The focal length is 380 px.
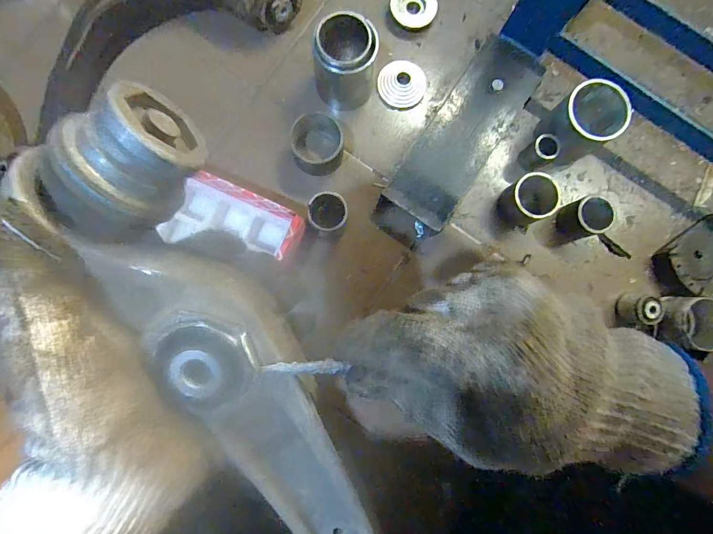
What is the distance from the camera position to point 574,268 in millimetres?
613

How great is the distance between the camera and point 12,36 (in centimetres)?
62.3

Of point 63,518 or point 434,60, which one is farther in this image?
point 434,60

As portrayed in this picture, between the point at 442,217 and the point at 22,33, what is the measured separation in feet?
2.42

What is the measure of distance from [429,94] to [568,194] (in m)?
0.28

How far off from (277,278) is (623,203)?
0.66 metres

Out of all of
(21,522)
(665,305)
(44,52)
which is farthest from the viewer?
(44,52)

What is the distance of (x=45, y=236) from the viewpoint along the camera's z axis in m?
0.14

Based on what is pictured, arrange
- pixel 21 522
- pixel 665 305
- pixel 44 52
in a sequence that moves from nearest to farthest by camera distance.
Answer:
pixel 21 522, pixel 665 305, pixel 44 52

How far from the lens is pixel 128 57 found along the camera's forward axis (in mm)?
570

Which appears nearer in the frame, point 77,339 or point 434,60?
point 77,339

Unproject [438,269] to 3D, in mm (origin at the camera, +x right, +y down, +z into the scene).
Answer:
(126, 3, 585)

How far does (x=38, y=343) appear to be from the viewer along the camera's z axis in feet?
0.46

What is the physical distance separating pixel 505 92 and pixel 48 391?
63.3 centimetres

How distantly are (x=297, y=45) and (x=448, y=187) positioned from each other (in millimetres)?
339

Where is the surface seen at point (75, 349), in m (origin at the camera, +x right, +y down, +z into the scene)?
(-0.107, 0.031, 0.146)

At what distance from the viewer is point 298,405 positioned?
7.03 inches

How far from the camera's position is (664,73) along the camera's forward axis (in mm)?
678

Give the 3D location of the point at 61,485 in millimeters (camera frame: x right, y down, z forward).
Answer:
(-109, 81, 142)

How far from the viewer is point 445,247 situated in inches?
23.06

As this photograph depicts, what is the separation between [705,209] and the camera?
2.146 feet

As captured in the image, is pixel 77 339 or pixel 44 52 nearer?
pixel 77 339

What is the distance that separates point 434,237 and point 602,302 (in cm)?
30.0
